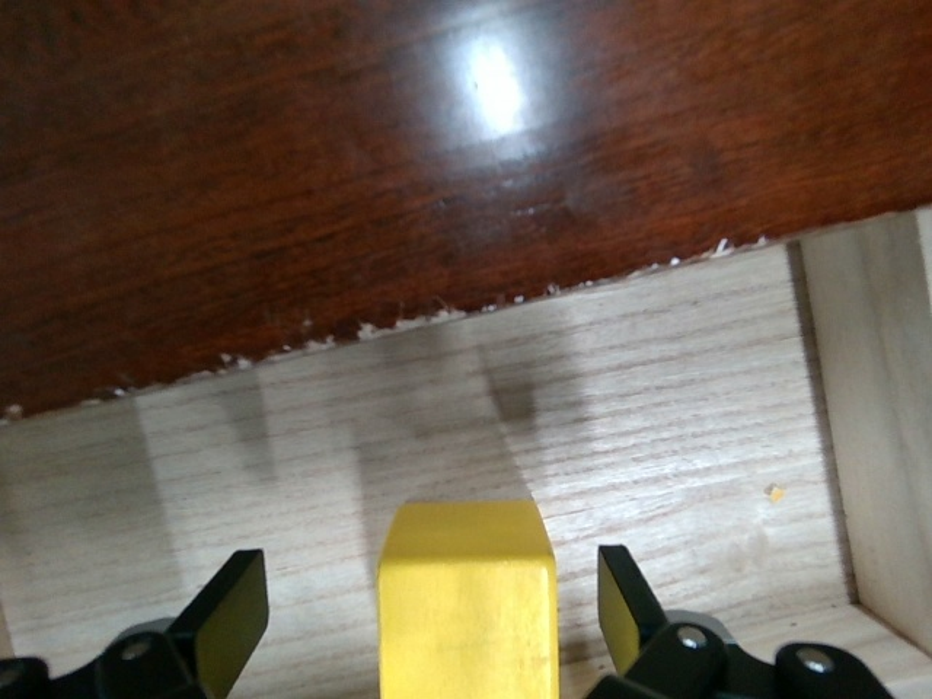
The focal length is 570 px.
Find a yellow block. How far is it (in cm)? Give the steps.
Position in the image: (466, 597)
Opposite edges: (377, 599), (557, 599)
Apparent size = 557 - 377 = 180 px
Actual size ~ 4.8 cm
Distance from the camera = focal length * actual size / apparent size = 570 * 4.8 / 180 = 15.2 cm
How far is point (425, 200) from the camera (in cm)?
10.7
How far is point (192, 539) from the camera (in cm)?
19.8
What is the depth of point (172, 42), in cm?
10.7
